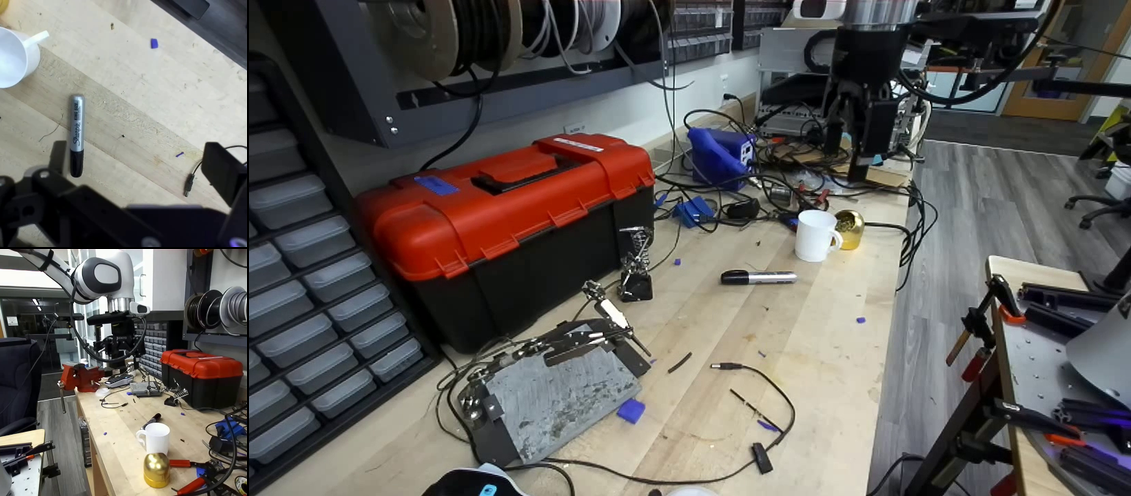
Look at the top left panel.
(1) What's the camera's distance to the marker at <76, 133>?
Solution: ~15.3 in
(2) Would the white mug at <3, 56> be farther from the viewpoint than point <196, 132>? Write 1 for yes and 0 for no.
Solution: 0
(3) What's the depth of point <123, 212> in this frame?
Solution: ~3.4 in
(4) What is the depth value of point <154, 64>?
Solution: ~15.2 in
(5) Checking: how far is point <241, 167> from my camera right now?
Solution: ~5.4 in
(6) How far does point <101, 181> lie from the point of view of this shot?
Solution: ~17.4 in
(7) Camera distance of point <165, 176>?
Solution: ~17.6 in
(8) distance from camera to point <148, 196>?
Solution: ~18.0 in
